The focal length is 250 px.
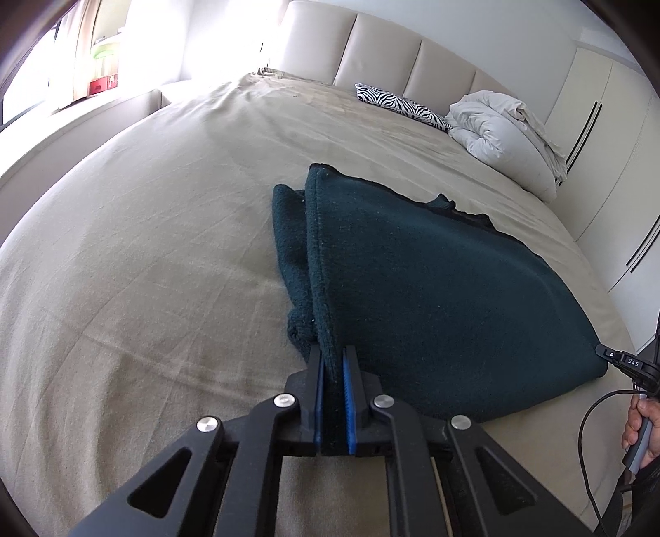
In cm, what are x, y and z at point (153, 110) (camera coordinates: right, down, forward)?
(-110.2, -108.3, 100.0)

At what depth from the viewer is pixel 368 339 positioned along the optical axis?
148 mm

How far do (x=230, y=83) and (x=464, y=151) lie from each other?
1.076m

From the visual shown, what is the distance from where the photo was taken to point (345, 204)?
0.234 meters

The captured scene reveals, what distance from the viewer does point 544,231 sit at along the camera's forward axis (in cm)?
58.3

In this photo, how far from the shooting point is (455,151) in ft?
2.866

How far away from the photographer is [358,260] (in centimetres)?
18.9

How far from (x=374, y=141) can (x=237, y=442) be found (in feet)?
1.926

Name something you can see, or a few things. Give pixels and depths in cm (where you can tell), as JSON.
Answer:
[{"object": "wide beige bedsheet", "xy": [144, 269], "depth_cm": 15.7}, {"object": "zebra-striped pillow", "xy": [402, 105], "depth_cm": 114.2}, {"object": "padded cream headboard", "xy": [383, 54]}, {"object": "dark teal fleece garment", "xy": [433, 289], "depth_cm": 19.3}, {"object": "bunched white duvet", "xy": [503, 140], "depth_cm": 82.5}]

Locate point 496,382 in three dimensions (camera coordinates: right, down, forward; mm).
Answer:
(128, 76, 153)

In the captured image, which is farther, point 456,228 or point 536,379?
point 456,228

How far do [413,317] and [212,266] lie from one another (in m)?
0.154

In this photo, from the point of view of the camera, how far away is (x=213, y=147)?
28.6 centimetres

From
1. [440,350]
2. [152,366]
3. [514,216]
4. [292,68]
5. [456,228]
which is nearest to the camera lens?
[152,366]

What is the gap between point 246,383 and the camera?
137 millimetres

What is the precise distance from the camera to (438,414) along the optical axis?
0.425 ft

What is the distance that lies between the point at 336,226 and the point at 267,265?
0.213ft

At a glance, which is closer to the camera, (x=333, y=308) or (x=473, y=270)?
(x=333, y=308)
